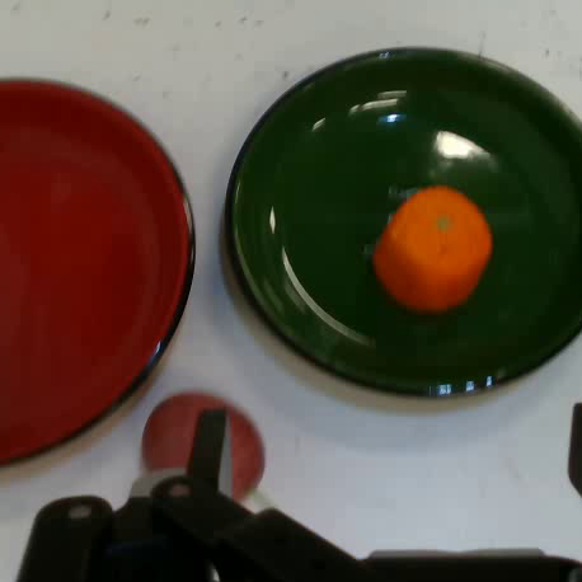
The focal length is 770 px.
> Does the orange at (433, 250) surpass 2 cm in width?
Yep.
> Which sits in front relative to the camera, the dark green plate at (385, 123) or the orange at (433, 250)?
The orange.
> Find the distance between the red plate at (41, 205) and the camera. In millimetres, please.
Roughly 488 mm from the viewpoint.
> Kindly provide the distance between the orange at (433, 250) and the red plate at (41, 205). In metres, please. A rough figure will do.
I get 0.24 m.
